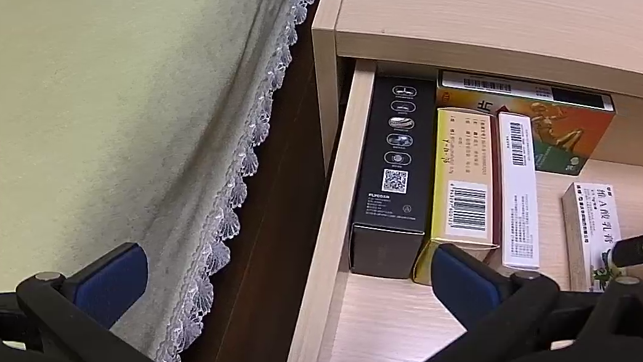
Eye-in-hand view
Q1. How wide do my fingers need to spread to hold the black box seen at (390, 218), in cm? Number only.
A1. 4.6

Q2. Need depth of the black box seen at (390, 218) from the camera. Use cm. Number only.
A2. 27.1

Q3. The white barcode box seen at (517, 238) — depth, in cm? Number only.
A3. 25.7

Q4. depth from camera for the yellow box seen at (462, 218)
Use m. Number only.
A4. 0.269

